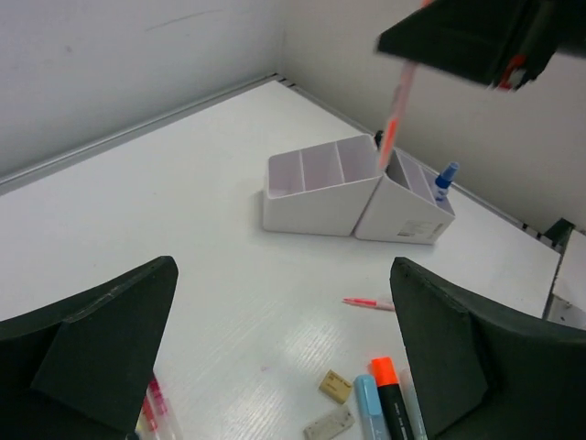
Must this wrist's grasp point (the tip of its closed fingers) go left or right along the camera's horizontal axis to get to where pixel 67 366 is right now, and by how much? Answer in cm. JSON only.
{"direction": "left", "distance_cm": 4.6}

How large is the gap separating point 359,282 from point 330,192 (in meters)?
0.139

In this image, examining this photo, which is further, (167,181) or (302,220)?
(167,181)

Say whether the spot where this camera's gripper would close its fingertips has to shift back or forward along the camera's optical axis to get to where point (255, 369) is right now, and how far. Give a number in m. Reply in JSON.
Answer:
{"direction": "forward", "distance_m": 0.258}

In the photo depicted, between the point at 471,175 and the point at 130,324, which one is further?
the point at 471,175

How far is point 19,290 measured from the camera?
16.31 inches

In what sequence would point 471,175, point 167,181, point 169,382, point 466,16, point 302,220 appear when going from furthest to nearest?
point 471,175
point 167,181
point 302,220
point 169,382
point 466,16

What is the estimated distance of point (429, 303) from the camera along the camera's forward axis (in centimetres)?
10.7

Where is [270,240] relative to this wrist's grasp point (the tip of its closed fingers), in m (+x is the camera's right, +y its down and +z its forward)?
(-0.031, 0.008, 0.383)

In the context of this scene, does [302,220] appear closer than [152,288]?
No

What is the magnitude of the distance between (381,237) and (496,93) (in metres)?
0.365

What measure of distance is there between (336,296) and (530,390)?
0.436 metres

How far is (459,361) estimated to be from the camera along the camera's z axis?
8.8 centimetres

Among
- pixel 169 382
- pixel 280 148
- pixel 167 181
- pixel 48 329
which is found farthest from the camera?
pixel 280 148

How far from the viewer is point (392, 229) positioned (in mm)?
549

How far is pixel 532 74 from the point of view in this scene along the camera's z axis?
0.206 metres

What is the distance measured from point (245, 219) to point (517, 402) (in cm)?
50.0

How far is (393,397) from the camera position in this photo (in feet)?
1.321

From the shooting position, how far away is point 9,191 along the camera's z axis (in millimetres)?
506

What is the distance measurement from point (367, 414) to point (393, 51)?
0.356 m

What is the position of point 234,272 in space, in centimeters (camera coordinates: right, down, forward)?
(-8.2, 6.5, 48.6)

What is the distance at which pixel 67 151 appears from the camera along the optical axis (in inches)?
23.25

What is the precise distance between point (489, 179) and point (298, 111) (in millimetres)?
429

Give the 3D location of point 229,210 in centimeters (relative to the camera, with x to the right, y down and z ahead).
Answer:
(-10.3, -2.2, 55.7)

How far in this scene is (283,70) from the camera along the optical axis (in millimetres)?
922

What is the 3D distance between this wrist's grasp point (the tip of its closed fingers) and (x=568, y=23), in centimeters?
19.9

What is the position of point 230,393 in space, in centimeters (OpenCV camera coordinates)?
(-7.1, 18.4, 38.6)
